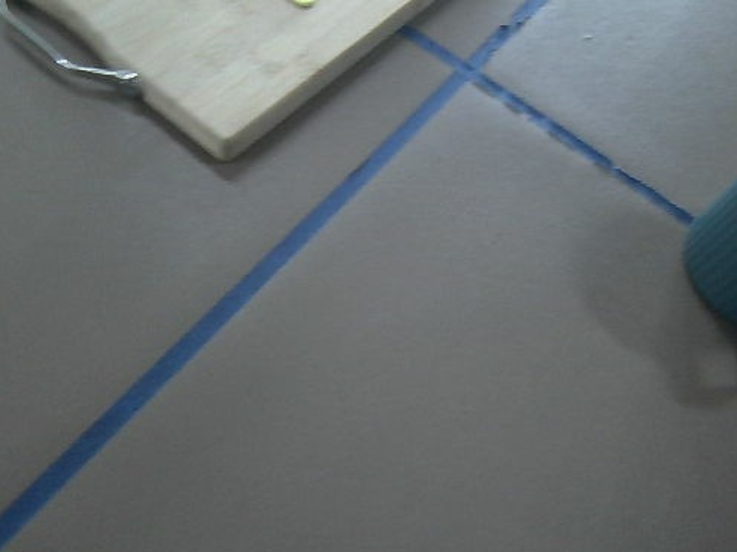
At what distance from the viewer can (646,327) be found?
343mm

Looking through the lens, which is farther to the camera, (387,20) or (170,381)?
(387,20)

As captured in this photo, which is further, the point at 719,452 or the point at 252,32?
the point at 252,32

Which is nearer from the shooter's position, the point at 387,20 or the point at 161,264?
the point at 161,264

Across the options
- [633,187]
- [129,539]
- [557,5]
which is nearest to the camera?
[129,539]

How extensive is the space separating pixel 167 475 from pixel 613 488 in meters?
0.19

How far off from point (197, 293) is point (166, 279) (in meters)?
0.01

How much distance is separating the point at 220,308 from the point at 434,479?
119 millimetres

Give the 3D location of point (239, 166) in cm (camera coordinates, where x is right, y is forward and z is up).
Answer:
(-6.5, 35.3, 5.5)

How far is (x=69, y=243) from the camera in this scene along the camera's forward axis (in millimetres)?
313

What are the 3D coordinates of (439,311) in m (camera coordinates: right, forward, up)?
(0.033, 0.326, -0.017)

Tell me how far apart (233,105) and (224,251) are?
0.269 ft

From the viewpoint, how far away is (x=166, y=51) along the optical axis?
14.36 inches

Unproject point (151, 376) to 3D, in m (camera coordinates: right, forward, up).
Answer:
(-0.089, 0.287, -0.042)

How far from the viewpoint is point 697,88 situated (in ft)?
1.49

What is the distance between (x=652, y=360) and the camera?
0.33 meters

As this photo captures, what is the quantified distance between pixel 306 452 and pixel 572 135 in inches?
9.76

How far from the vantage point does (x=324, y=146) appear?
369 millimetres

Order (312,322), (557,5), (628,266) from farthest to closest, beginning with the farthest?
(557,5), (628,266), (312,322)

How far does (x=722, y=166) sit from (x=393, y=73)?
0.679ft

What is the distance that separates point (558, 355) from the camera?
1.065 ft

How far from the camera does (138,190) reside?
334 mm

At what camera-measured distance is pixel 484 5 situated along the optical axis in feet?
1.50
